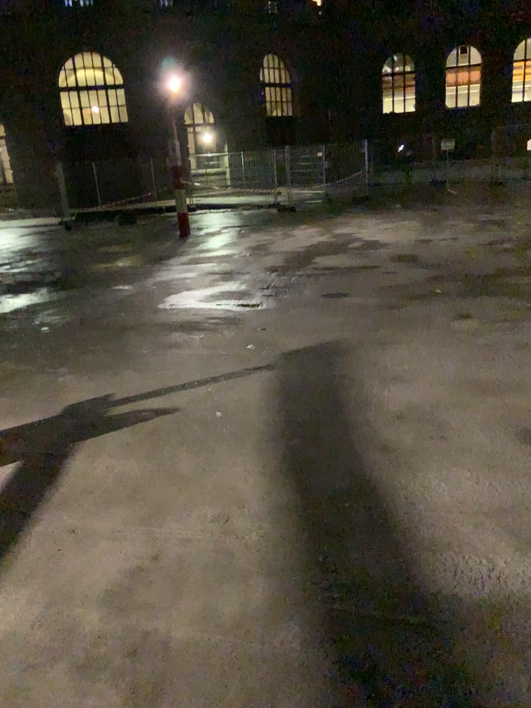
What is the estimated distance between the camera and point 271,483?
7.80 ft

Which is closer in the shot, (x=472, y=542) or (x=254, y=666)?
(x=254, y=666)

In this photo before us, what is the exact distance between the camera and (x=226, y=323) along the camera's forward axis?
4.89m

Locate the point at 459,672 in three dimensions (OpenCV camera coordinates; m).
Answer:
(0.49, 0.82, 1.48)

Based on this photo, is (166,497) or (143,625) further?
(166,497)

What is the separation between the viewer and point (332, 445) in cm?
263

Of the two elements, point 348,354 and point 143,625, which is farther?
point 348,354

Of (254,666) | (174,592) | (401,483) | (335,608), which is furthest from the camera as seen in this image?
(401,483)

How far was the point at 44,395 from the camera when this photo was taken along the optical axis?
3.52 metres

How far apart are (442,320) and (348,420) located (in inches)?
77.2

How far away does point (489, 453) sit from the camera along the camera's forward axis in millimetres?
2434

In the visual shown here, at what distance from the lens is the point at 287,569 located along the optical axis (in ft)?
6.18

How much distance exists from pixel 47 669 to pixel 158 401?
70.1 inches

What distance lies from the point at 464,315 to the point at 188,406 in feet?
8.14

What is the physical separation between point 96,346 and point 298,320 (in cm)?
160

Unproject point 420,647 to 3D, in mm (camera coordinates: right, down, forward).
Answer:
(416, 802, 1564)

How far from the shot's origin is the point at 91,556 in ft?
6.68

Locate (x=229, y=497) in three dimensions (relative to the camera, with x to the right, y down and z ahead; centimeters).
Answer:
(-14, 60, 231)

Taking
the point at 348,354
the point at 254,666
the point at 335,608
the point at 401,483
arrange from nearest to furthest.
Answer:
the point at 254,666, the point at 335,608, the point at 401,483, the point at 348,354

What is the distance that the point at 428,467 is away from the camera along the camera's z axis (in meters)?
2.37

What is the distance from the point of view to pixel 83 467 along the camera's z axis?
263cm

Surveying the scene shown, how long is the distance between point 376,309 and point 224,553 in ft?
10.9

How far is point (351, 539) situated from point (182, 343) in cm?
265
